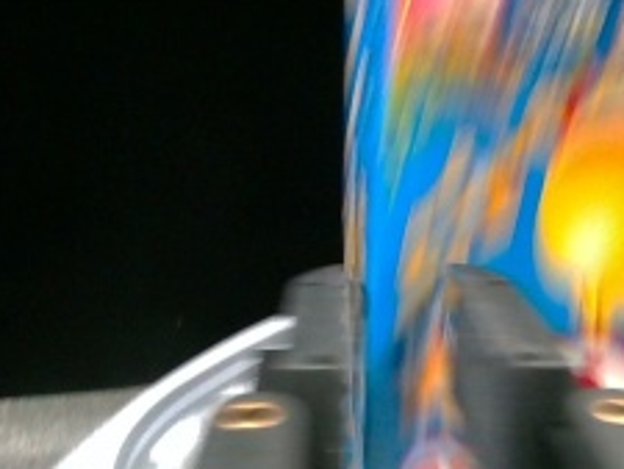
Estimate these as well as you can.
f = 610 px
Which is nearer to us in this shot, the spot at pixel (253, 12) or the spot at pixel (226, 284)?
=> The spot at pixel (253, 12)
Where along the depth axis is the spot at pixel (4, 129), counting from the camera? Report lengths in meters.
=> Roughly 1.26 m
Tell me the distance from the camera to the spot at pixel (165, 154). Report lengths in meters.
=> Roughly 1.32 m
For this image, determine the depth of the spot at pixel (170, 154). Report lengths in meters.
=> Roughly 1.32 m
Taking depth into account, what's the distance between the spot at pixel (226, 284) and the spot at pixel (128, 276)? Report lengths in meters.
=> Roughly 0.22 m
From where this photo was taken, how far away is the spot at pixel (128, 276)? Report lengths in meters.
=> Roughly 1.40 m
